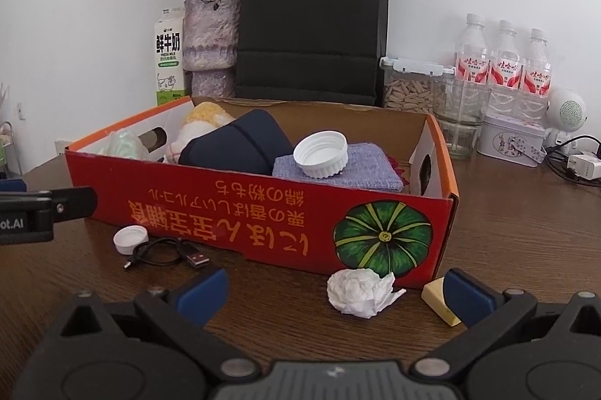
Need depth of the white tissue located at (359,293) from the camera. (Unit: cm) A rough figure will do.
approx. 18cm
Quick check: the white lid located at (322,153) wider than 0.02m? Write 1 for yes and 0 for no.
1
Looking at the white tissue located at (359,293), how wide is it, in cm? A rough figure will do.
approx. 3cm
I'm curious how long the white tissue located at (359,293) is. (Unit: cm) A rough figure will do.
approx. 5cm
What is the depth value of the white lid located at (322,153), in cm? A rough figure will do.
approx. 25cm
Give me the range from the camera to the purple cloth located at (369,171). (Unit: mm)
approx. 262mm
